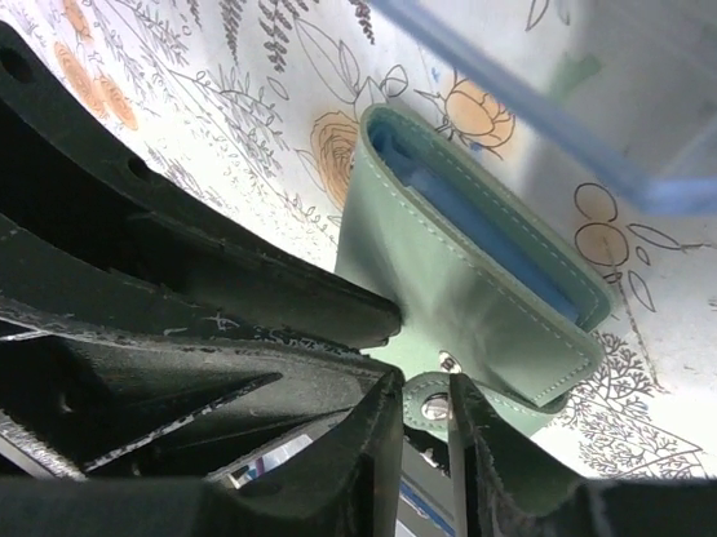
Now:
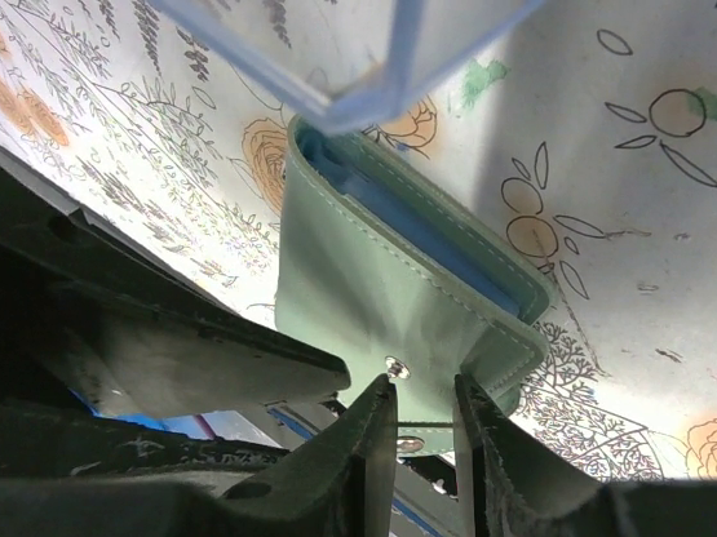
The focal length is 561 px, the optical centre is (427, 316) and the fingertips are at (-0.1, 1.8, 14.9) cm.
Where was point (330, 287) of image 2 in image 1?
[384, 280]
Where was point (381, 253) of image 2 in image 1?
[439, 248]
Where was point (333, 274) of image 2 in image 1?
[389, 267]
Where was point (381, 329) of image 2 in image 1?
[434, 324]
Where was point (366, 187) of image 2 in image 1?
[432, 182]
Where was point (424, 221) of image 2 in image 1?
[488, 220]
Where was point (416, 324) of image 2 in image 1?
[470, 322]
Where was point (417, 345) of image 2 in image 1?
[470, 343]
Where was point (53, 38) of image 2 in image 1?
[136, 25]
